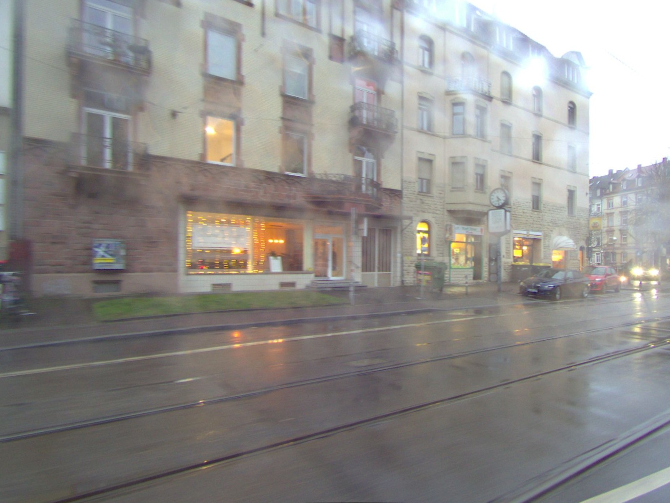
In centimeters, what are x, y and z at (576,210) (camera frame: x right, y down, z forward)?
(2001, -330, 3308)

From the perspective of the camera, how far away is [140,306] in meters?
11.3

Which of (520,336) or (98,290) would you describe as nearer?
(520,336)

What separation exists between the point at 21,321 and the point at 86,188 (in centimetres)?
646

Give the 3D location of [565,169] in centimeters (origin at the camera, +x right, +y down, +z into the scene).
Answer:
(1850, -633, 3219)

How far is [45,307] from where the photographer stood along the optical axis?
11.8 meters

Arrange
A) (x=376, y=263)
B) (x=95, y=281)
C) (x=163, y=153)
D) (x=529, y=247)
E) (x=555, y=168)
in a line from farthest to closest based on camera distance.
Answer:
(x=555, y=168)
(x=529, y=247)
(x=376, y=263)
(x=163, y=153)
(x=95, y=281)

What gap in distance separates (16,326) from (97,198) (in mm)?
6779

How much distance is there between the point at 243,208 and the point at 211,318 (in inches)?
318

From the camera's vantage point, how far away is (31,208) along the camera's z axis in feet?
46.2

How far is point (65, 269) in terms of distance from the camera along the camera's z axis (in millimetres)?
14538

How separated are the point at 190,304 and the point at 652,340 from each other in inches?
433

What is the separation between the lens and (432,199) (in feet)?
78.7

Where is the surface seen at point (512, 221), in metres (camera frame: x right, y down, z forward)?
(12.51, -2.04, 28.29)

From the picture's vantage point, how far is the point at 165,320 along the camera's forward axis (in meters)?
10.1

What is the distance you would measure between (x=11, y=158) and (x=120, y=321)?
7897 mm

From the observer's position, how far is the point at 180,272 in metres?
16.5

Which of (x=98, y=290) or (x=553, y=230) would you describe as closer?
(x=98, y=290)

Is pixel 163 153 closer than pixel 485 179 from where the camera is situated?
Yes

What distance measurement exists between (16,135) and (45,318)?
7.22 meters

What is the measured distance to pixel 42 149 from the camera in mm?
14195

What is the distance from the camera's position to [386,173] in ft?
72.7

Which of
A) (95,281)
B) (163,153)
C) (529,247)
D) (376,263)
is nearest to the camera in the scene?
(95,281)
